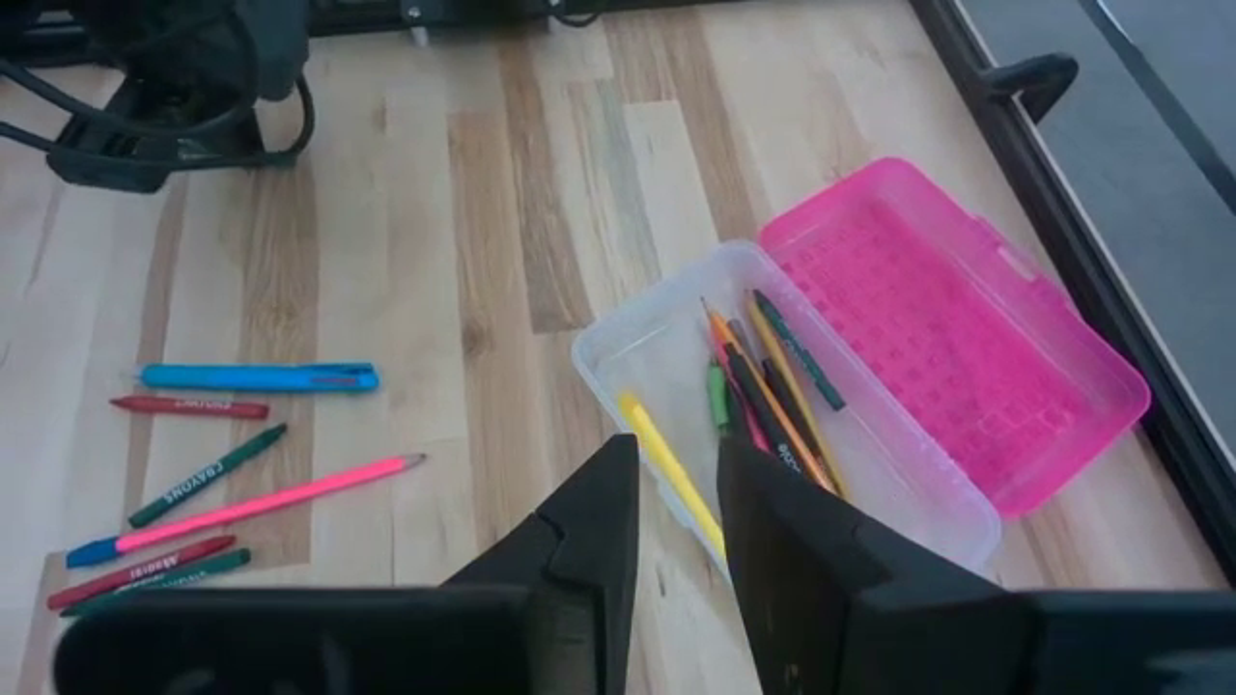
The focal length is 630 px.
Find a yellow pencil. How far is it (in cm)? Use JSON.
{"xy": [638, 412], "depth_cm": 35.6}
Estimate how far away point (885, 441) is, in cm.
35.3
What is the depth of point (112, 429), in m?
0.353
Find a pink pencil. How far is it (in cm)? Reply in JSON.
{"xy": [101, 551], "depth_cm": 32.0}
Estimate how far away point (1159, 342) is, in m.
0.391
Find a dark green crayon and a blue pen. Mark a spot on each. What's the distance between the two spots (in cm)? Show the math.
Dark green crayon: at (196, 483), depth ≈ 33.8 cm
Blue pen: at (350, 377), depth ≈ 36.2 cm
Difference in the image plane ≈ 9.4 cm
Depth difference = 36.2 − 33.8 = 2.4 cm
Total distance = √(difference in the image plane² + depth difference²) = √(9.4² + 2.4²) = 9.7 cm
